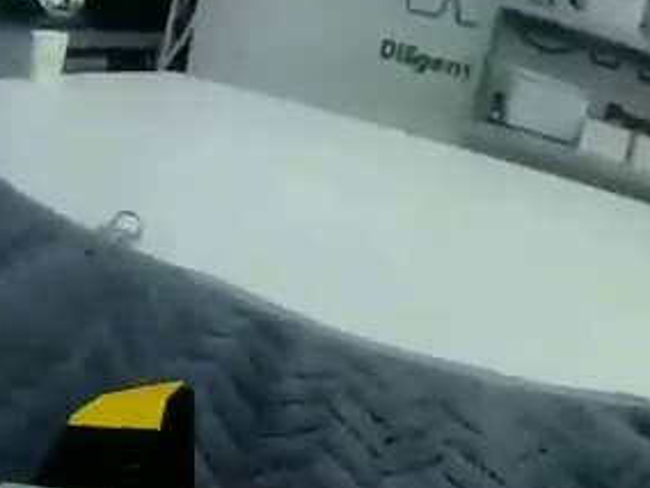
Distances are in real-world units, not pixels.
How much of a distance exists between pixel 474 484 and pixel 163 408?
0.123 meters

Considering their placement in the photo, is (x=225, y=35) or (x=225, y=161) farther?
(x=225, y=35)

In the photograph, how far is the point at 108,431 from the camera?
8.7 cm

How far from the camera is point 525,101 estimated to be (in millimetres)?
1970

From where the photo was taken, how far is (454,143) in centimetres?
249.3

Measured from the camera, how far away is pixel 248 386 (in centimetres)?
19.9

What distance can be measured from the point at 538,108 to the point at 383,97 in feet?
2.933

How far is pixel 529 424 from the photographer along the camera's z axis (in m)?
0.199

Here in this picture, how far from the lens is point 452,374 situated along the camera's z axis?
234mm

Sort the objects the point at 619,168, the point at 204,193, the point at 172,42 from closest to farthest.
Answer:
the point at 204,193 → the point at 619,168 → the point at 172,42

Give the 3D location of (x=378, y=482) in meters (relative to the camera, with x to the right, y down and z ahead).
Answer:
(0.016, 0.087, 0.162)

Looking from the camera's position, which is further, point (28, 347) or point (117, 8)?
point (117, 8)

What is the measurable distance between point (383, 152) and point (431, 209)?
25.1 cm

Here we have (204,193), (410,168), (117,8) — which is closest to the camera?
(204,193)

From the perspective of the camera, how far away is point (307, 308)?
29.1 cm

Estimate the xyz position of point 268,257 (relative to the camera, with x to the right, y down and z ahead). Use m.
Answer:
(-0.039, 0.010, 0.341)

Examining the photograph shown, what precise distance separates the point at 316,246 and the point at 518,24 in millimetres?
2345

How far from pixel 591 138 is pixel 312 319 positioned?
206.8 centimetres

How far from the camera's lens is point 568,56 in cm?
214.4

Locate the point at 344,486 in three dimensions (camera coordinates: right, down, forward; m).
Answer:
(0.003, 0.086, 0.158)

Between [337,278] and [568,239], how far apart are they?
32.8 cm

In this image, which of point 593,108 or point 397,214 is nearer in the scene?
point 397,214

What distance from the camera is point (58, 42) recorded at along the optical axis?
2.199 feet
